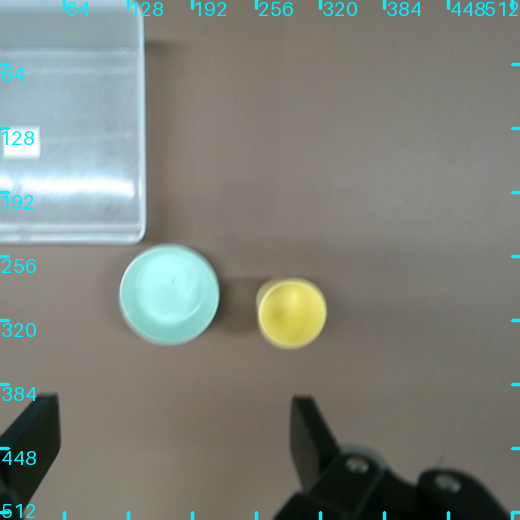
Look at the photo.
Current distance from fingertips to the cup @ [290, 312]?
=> Approx. 38.8 cm.
